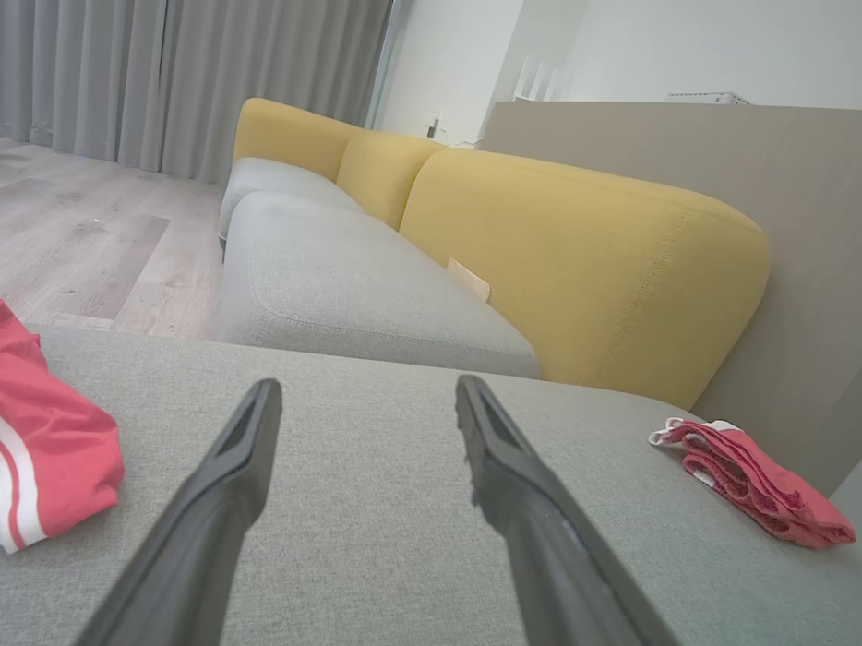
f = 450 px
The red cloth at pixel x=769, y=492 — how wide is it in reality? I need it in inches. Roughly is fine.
2 in

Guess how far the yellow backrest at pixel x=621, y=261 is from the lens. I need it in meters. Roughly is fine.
0.77 m

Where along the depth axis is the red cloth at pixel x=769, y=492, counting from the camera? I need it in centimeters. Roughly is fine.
39 cm

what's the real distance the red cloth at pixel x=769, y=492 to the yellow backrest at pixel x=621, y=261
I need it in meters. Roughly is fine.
0.48 m

